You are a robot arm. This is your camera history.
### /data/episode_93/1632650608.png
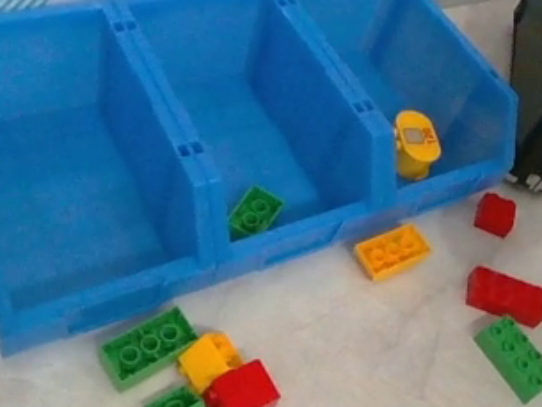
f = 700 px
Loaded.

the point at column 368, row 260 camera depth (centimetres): 59.2
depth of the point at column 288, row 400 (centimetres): 52.3
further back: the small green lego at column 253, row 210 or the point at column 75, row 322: small green lego at column 253, row 210
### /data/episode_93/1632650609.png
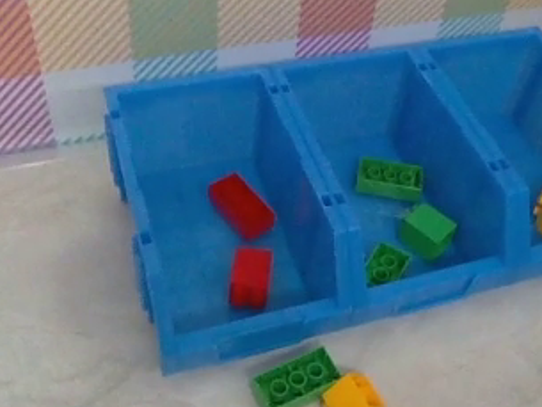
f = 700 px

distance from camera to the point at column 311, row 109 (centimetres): 69.3
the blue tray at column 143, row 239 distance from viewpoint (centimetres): 51.8
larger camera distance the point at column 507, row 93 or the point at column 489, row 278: point at column 507, row 93
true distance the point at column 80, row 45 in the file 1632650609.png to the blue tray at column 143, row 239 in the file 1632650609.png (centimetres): 24.3
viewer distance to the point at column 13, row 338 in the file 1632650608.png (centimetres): 46.0
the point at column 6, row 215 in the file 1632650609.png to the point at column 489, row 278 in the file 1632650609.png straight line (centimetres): 44.0
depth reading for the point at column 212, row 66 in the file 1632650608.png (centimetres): 67.7
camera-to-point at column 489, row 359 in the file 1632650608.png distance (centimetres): 57.9
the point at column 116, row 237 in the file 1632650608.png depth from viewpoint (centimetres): 57.0
